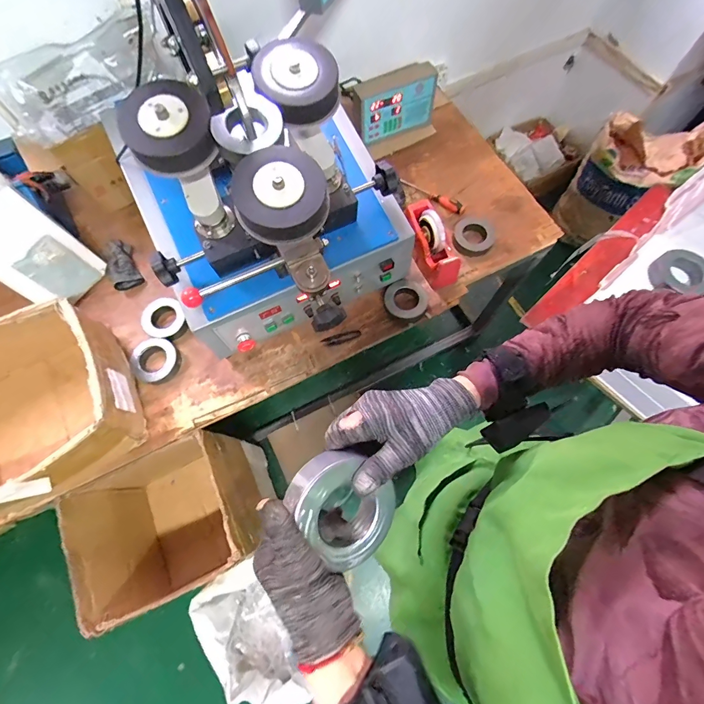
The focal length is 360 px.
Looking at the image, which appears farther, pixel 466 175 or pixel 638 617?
pixel 466 175

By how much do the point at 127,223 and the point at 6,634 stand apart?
1536 mm

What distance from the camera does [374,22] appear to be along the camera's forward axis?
117.2 cm

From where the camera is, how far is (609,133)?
1266 millimetres

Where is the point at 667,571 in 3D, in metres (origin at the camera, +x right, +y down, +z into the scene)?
(0.179, 0.125, 0.207)

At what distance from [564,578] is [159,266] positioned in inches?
27.12

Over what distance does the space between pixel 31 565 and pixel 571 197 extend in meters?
2.567

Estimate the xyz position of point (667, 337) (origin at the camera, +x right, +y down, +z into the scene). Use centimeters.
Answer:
(25.8, -1.2, 29.7)

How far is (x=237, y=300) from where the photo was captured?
2.381ft

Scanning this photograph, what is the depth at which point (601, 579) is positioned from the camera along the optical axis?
0.752 feet

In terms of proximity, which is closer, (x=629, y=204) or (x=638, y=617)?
(x=638, y=617)

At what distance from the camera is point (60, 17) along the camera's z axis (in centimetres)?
75.2

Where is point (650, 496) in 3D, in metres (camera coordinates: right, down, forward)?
(0.183, 0.089, 0.223)

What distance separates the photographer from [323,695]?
27.0cm

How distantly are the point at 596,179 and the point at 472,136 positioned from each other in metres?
0.657

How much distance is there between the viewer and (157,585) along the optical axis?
99.3 cm

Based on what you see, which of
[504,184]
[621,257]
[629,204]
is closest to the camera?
[621,257]

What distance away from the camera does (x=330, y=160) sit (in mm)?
667

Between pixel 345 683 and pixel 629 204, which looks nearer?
pixel 345 683

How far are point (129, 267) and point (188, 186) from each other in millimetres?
433

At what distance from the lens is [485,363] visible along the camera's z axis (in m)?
0.369

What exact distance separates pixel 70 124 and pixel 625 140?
166.7 cm

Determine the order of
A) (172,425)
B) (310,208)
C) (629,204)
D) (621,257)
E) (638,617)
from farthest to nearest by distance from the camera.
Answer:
(629,204), (621,257), (172,425), (310,208), (638,617)
